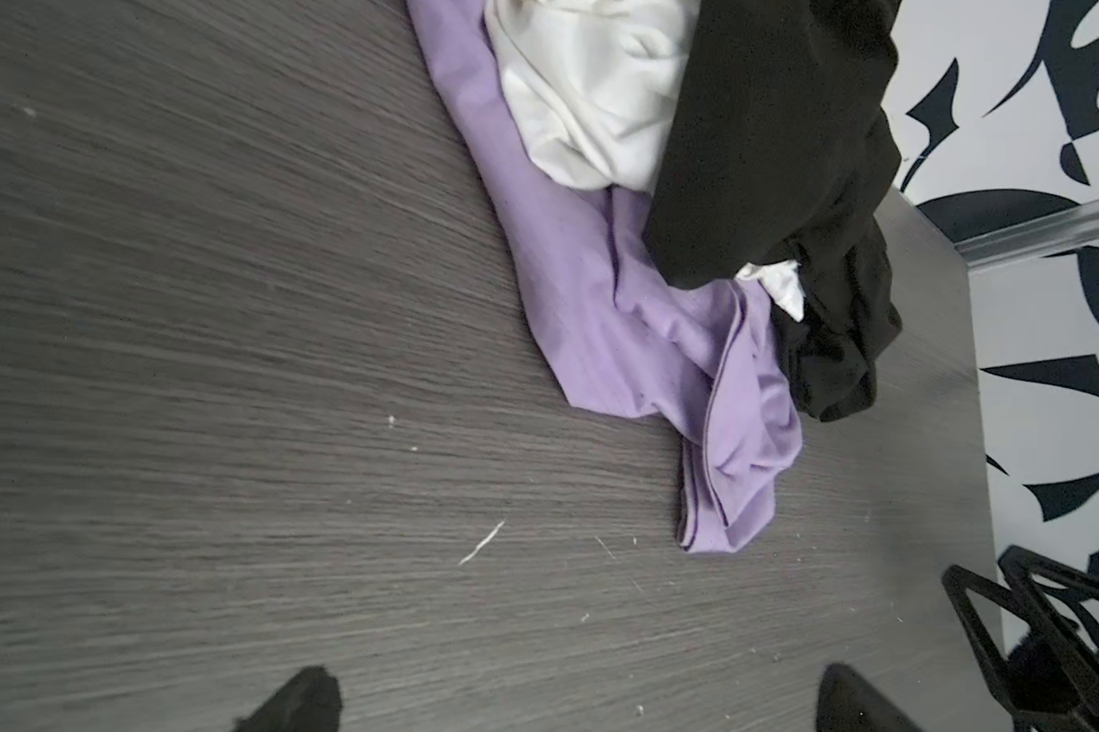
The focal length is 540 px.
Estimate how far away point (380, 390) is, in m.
0.190
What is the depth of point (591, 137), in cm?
21.9
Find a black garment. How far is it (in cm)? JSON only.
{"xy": [782, 159], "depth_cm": 21.2}
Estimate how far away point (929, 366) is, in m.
0.565
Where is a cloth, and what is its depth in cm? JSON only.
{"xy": [648, 349], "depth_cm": 25.1}
